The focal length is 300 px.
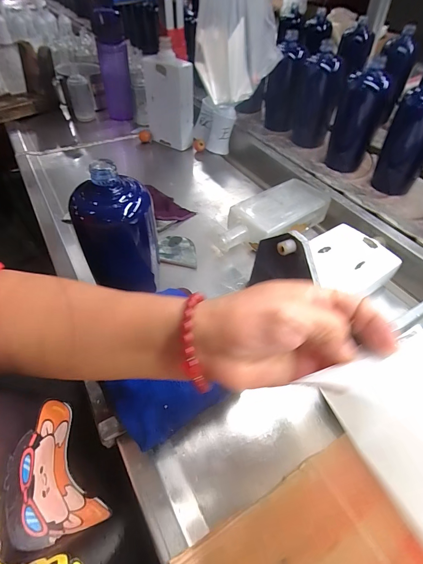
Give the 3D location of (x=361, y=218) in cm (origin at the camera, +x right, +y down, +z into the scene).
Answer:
(25.9, -11.0, 52.7)

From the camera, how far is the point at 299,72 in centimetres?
67.7

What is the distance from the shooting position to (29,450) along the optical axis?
222 millimetres

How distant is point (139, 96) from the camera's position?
0.858 m

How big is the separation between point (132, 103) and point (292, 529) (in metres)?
0.952

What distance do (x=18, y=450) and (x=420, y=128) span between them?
68.0 cm

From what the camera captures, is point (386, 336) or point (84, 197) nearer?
point (386, 336)

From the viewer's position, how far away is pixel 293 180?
1.899 ft

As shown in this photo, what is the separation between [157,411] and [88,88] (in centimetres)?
86.0

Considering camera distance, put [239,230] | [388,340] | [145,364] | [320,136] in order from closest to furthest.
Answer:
1. [388,340]
2. [145,364]
3. [239,230]
4. [320,136]

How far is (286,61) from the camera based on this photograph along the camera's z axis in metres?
0.691

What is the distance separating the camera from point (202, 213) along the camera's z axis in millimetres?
574

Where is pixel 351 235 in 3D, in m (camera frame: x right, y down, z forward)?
(0.215, -0.072, 0.468)

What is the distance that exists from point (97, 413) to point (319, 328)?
0.235 m

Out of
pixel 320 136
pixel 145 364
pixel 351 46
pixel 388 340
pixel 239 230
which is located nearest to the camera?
pixel 388 340

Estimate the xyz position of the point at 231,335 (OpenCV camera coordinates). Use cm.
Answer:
(1.3, 3.3, 18.7)

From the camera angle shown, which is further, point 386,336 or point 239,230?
point 239,230

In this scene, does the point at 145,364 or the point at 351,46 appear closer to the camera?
the point at 145,364

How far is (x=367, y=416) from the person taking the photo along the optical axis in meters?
0.328

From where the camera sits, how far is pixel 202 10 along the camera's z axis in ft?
1.523

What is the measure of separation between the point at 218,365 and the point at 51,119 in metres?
1.009

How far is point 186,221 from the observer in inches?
21.69

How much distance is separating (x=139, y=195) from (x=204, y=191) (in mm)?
330
